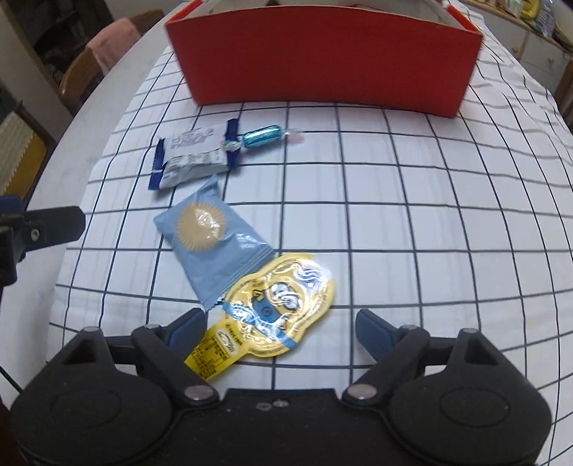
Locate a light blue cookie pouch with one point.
(212, 243)

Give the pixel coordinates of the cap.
not in frame

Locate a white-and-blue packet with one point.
(192, 156)

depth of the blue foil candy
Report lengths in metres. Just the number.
0.218

